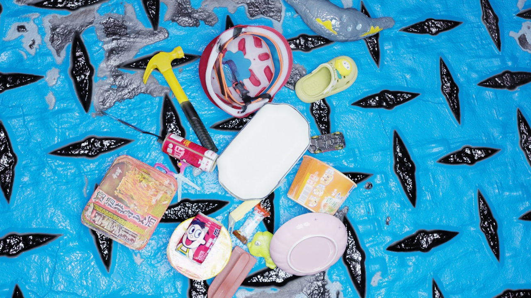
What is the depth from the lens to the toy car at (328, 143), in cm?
101.3
